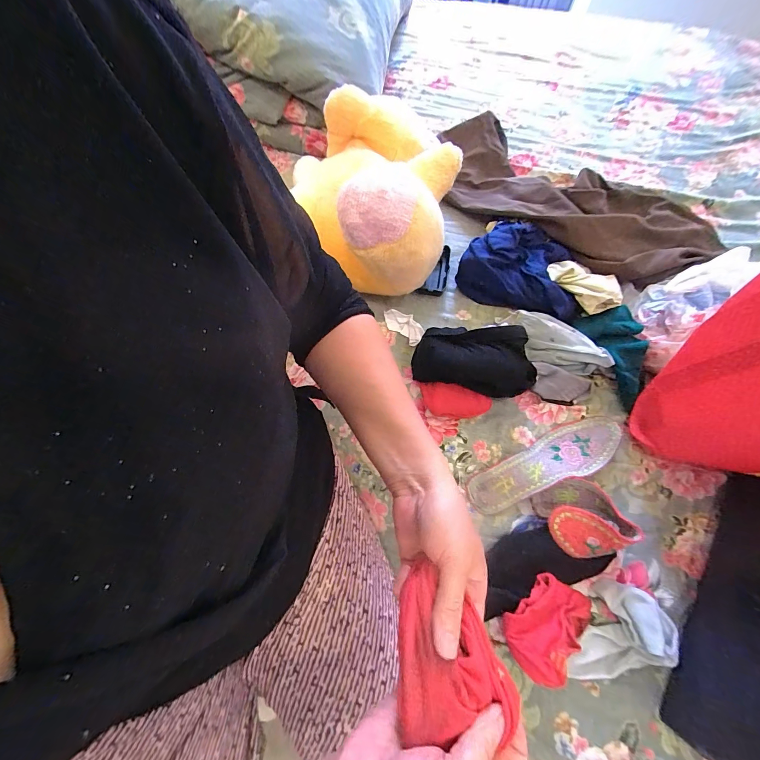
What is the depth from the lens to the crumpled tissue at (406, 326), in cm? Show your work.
Edge pixels: (384, 311), (421, 339)
Physical size parallel to the image plane: about 7.6 cm
Apparent size = sqrt((421 - 384)^2 + (339 - 311)^2) = 46 px
Focal length: about 330 px
Depth = focal length * physical size / apparent size = 330 * 7.6 / 46 = 54.5 cm
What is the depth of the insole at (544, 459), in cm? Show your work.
Edge pixels: (467, 496), (622, 431)
Physical size parallel to the image plane: about 23.3 cm
Apparent size = sqrt((622 - 467)^2 + (496 - 431)^2) = 168 px
Depth = focal length * physical size / apparent size = 330 * 23.3 / 168 = 45.8 cm
